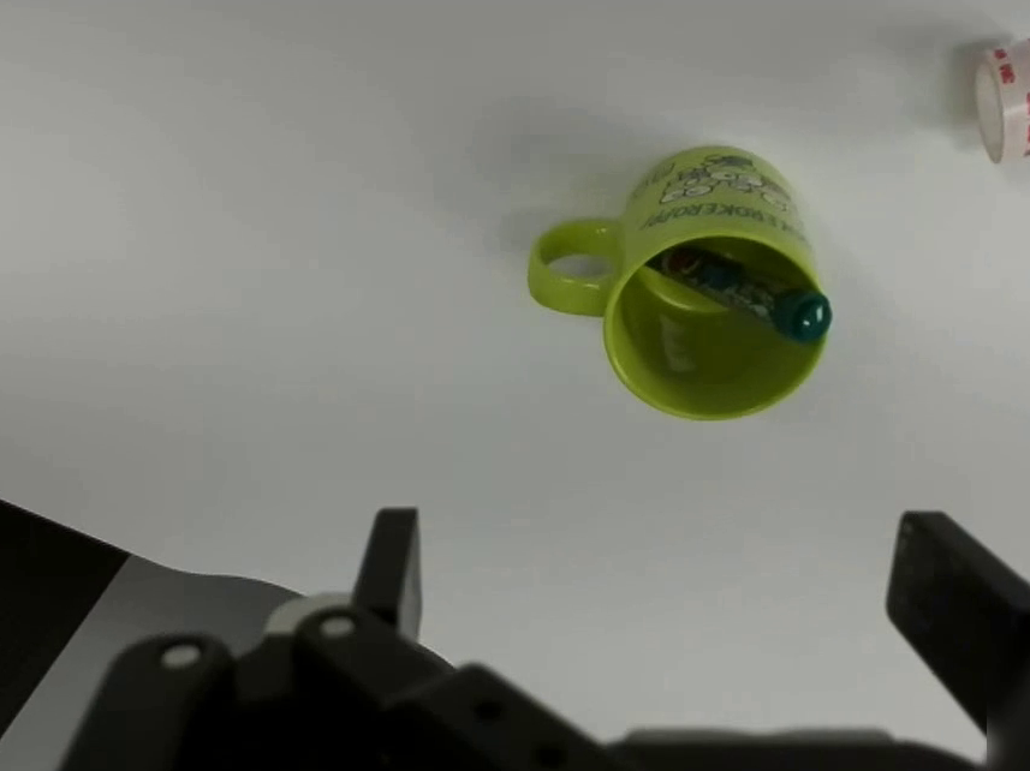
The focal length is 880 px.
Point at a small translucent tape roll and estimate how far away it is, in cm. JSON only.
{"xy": [1028, 102], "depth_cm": 32.5}
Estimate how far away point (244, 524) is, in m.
0.59
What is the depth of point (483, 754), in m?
0.09
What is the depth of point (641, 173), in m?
0.41
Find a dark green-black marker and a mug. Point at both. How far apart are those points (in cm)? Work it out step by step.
Dark green-black marker: pixel (738, 293), depth ≈ 34.3 cm
Mug: pixel (719, 203), depth ≈ 33.6 cm
Gap in the image plane ≈ 3.5 cm
Depth gap = 34.3 − 33.6 = 0.7 cm
Distance = √(gap in the image plane² + depth gap²) = √(3.5² + 0.7²) = 3.6 cm
